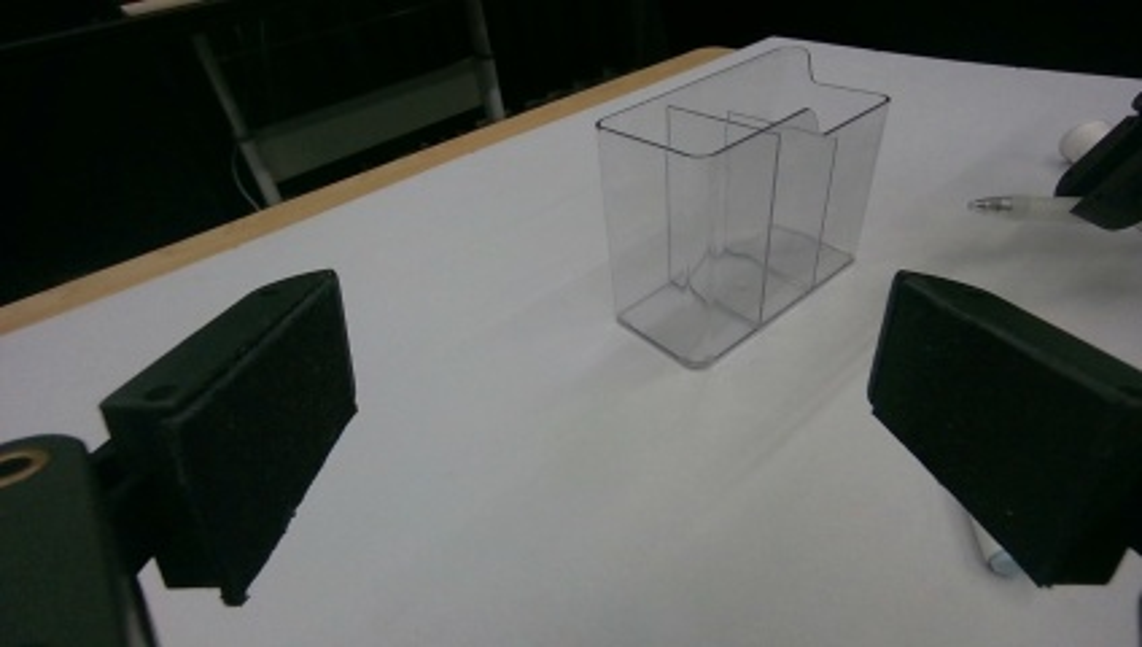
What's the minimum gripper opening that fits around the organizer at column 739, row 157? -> 13.4 cm.
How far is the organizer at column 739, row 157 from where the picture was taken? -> 21.1 cm.
